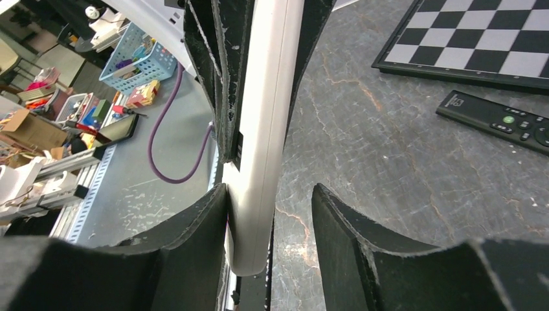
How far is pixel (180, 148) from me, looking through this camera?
Somewhere near 58.4 cm.
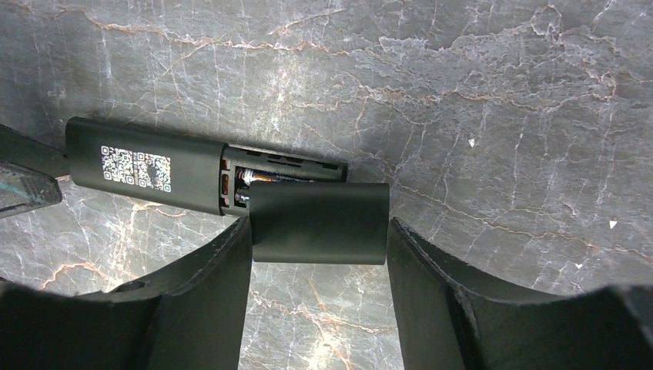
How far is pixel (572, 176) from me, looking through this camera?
Somewhere near 14.5 cm.
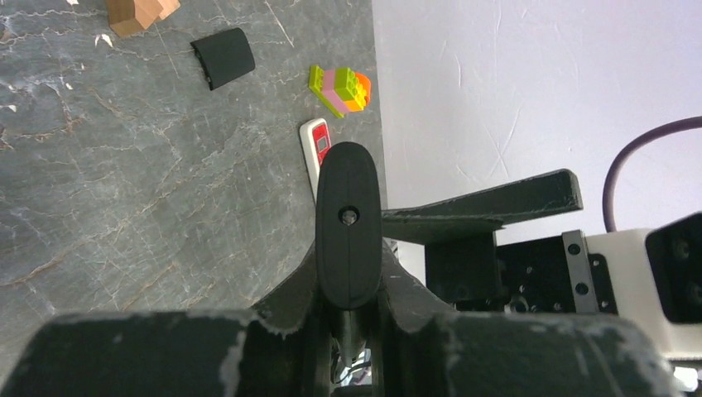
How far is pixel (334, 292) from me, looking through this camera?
Somewhere near 7.7 cm.
